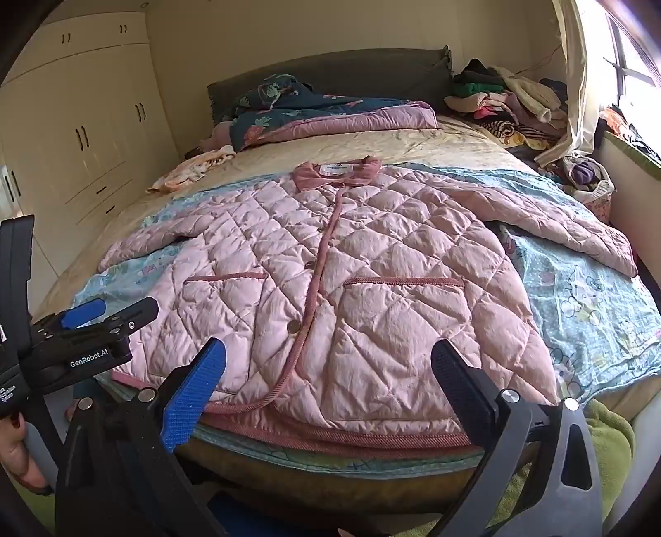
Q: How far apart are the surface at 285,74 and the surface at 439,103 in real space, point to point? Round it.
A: 122 cm.
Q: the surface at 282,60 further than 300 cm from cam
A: Nope.
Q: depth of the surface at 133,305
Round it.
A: 14 cm.
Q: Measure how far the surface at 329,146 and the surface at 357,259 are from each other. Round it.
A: 86 cm.
